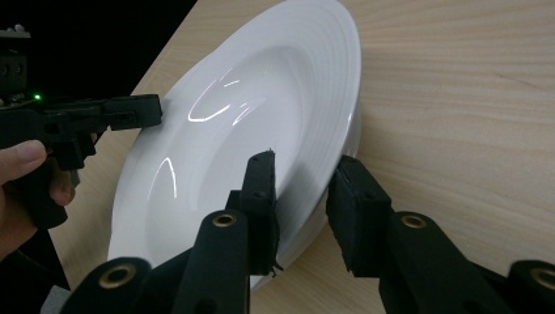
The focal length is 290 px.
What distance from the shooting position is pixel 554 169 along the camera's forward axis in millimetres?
129

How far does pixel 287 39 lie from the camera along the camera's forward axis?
194 mm

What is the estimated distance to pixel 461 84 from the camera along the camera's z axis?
170mm

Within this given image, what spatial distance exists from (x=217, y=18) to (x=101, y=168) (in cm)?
26.2

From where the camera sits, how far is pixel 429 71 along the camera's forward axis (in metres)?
0.18

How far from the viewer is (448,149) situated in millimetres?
157

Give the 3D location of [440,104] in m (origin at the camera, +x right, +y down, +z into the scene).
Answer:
(0.099, -0.032, 0.171)

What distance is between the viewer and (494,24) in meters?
0.18

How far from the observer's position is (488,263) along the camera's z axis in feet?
0.41

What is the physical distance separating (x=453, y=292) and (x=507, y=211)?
4.29 inches

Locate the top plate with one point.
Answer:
(262, 98)

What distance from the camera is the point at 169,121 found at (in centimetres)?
24.7

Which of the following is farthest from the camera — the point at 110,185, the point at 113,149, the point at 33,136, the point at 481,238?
the point at 113,149

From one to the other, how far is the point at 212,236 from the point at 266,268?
22 mm

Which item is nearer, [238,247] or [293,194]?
[238,247]

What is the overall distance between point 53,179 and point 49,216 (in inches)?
1.31

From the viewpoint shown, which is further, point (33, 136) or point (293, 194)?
point (33, 136)

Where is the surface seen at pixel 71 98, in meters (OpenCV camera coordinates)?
(-0.183, -0.052, 0.252)
